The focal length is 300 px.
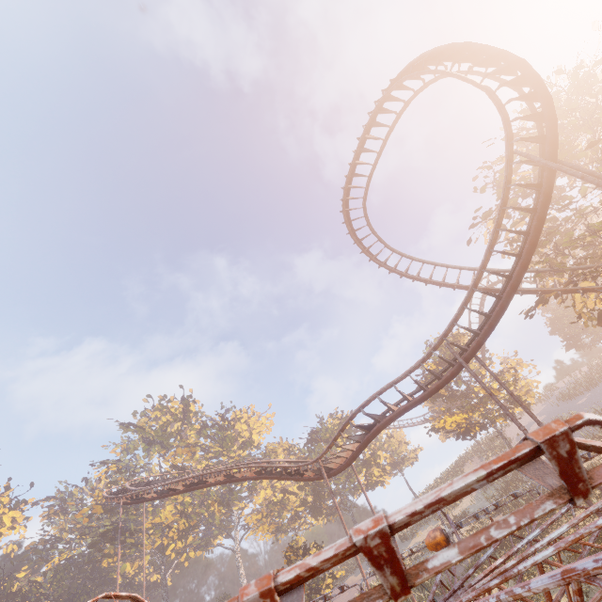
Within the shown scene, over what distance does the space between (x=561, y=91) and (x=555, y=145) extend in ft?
36.1

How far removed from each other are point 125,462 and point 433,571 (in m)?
69.3

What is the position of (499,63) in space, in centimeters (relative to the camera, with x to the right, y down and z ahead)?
(828, -994, 1259)

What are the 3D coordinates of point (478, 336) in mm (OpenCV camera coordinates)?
(7672, 1526, 13023)

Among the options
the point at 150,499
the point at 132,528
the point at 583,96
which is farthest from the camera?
the point at 132,528

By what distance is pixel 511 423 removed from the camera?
182 feet

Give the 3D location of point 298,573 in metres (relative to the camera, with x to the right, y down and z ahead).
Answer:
(-0.01, 0.64, 0.71)

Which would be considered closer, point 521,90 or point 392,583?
point 392,583

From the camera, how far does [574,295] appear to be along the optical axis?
19469 millimetres

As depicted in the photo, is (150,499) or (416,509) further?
(150,499)

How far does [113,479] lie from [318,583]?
47675 mm

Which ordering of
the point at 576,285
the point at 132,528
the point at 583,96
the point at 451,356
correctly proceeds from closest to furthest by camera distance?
the point at 576,285 → the point at 583,96 → the point at 451,356 → the point at 132,528

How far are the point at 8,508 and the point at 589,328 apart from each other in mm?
99519

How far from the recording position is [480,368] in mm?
35344

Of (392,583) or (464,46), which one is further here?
(464,46)

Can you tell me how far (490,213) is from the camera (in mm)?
21781

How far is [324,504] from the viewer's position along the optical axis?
43.1 m

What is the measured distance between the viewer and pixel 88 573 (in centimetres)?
5359

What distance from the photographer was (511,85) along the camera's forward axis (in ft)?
37.9

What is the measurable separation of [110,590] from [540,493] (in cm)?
7467

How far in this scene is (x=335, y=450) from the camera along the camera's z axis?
4909cm

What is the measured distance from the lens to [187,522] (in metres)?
46.8

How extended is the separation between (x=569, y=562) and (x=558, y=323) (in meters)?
47.4
